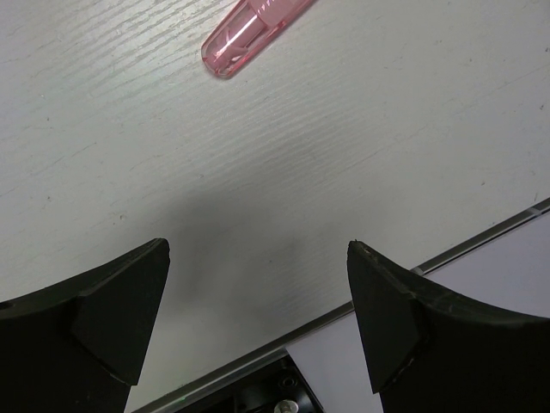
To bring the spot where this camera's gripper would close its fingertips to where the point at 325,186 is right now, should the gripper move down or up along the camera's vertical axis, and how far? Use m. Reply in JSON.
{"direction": "up", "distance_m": 0.032}

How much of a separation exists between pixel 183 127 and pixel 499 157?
21.1cm

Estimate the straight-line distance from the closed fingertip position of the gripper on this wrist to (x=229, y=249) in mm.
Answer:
77

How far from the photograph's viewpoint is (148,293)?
126mm

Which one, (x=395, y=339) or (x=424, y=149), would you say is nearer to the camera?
(x=395, y=339)

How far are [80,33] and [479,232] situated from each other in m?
0.285

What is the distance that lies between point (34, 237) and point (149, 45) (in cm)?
13.3

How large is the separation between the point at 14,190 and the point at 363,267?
0.647ft

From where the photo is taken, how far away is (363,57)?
19.6cm

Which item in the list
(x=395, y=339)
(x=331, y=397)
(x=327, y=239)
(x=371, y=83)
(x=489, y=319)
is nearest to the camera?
(x=489, y=319)

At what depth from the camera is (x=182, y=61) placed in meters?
0.184

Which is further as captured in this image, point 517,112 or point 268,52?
point 517,112

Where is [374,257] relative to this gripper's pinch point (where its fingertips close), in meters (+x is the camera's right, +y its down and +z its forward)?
(0.042, 0.000, -0.032)

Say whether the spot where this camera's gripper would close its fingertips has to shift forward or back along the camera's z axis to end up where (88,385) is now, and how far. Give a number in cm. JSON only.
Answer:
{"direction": "back", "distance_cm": 6.4}

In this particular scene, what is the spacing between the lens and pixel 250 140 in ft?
0.664

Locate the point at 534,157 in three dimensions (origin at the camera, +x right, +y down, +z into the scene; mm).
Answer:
(185, -37, 232)

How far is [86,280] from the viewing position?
9.5 centimetres

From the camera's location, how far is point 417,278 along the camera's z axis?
0.325ft

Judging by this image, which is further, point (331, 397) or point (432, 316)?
point (331, 397)

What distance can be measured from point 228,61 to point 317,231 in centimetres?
11.9

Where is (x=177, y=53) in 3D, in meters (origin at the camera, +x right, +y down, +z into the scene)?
(-0.049, -0.085, 0.182)

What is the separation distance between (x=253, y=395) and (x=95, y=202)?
0.182 meters

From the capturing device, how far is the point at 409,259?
0.802 ft

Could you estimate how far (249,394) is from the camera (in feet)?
0.844

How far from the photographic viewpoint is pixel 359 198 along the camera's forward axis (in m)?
0.224

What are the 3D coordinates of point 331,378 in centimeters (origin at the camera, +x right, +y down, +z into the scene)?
(5.0, 13.4, 26.6)

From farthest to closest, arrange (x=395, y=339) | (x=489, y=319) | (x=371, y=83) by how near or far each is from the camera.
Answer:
(x=371, y=83)
(x=395, y=339)
(x=489, y=319)
